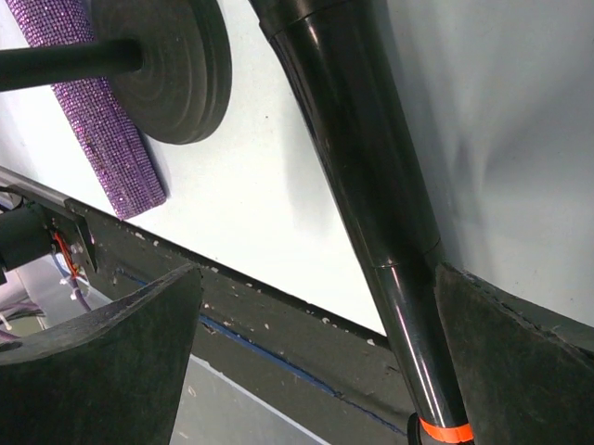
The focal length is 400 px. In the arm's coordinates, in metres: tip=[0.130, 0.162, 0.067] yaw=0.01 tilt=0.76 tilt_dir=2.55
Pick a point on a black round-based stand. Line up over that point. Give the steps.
Black round-based stand: pixel (159, 51)
Spot straight below the gripper: (350, 247)
Offset right in the image: about -0.130 m
Offset up in the image: about 0.068 m
Image right, in the arm's axes = (cos(yaw), sin(yaw)) = (cos(0.01), sin(0.01)) = (1.000, 0.010)
Image up, in the arm's axes = (-sin(yaw), cos(yaw)) = (-0.010, 1.000)
Move = offset right * image right + offset up * image up = -0.130 * (1.000, 0.010) + 0.068 * (-0.010, 1.000) = (-0.131, 0.067) m
Target = tip + move = (0.130, 0.162) + (-0.131, 0.067) = (-0.001, 0.229) m
Distance to move = sqrt((-0.131)^2 + 0.067^2) = 0.147 m
Lined up before moving (within 0.02 m)? 0.147 >= 0.02, so no
